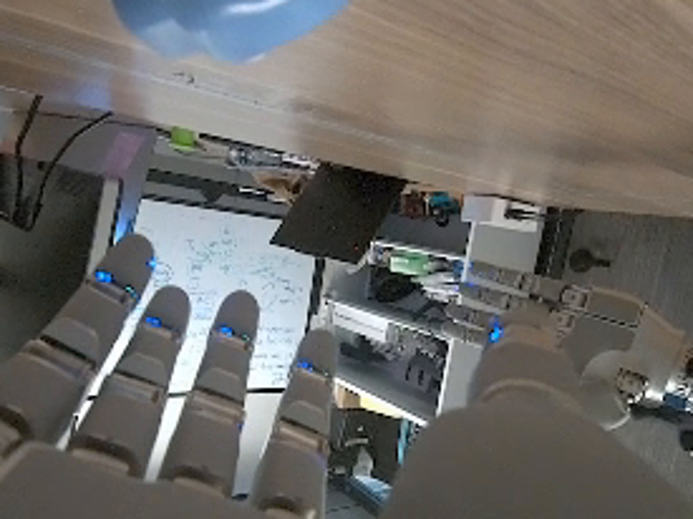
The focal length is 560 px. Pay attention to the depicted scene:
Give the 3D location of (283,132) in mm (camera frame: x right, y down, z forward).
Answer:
(-74, -128, 648)

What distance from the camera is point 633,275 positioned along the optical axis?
7.392 feet

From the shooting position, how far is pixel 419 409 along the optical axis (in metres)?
2.315

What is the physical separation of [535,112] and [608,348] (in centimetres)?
16.3

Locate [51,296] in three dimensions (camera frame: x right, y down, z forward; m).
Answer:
(-0.403, 0.047, 0.732)

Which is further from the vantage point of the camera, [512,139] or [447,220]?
[447,220]

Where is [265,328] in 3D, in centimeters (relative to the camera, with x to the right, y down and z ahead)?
(-38.4, 30.7, 257.3)

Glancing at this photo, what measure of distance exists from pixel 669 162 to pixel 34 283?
0.770 meters

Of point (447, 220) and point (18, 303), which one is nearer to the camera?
point (18, 303)

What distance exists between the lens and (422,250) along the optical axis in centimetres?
248.6

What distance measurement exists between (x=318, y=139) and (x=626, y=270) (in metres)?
1.941

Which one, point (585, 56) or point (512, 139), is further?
point (512, 139)

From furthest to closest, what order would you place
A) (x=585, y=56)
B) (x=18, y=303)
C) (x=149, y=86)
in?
(x=18, y=303) → (x=149, y=86) → (x=585, y=56)

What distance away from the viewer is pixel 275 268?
101.67 inches

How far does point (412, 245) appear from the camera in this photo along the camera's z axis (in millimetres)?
2550

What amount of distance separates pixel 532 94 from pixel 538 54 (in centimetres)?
8.2

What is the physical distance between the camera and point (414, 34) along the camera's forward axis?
284 millimetres

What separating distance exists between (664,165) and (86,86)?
54.4 centimetres

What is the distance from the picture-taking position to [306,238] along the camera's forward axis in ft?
3.805

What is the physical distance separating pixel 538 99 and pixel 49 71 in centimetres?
40.5

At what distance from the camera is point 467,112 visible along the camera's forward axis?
43.6 cm

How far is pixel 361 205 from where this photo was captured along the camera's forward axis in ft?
3.620

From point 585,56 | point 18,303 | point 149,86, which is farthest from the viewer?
point 18,303
